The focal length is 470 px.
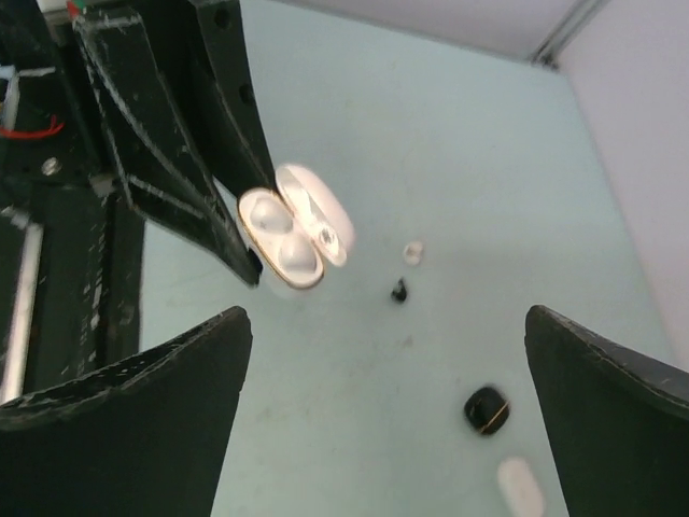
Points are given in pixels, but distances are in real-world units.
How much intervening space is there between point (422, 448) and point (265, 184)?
0.354 metres

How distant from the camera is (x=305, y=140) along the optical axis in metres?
0.580

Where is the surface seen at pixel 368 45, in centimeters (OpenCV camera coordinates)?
(3.7, -31.9, 69.3)

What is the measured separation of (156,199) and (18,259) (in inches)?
10.43

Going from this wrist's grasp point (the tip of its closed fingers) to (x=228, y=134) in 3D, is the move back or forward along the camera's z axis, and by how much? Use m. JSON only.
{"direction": "forward", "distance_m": 0.075}

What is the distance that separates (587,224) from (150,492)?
2.432ft

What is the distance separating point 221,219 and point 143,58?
0.070m

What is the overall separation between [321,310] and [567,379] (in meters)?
0.395

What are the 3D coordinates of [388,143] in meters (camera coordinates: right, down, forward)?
(0.060, -0.155, 0.623)

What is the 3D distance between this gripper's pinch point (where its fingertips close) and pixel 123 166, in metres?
0.152

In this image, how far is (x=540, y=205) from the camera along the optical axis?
677 millimetres

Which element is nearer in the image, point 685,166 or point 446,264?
point 446,264

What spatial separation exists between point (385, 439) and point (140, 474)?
40.6cm

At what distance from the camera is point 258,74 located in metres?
0.600

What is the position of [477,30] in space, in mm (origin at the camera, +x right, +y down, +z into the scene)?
(249, -427, 845)

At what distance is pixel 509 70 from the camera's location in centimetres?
79.4

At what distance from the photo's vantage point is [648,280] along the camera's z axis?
689mm

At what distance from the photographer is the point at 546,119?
0.771 metres

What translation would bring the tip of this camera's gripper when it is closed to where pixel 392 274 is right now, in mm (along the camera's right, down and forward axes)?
(43, 0, 392)

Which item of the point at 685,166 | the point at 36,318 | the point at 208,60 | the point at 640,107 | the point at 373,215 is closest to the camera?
the point at 208,60

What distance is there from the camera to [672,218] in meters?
0.656

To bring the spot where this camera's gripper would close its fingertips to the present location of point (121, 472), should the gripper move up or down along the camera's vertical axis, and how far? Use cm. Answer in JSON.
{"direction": "down", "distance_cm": 1.8}

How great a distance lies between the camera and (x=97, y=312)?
1.403 feet

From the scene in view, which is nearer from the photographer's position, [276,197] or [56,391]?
[56,391]

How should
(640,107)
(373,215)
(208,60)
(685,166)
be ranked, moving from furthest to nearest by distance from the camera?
(640,107) → (685,166) → (373,215) → (208,60)

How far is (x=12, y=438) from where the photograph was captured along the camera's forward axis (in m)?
0.059

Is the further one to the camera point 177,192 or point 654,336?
point 654,336
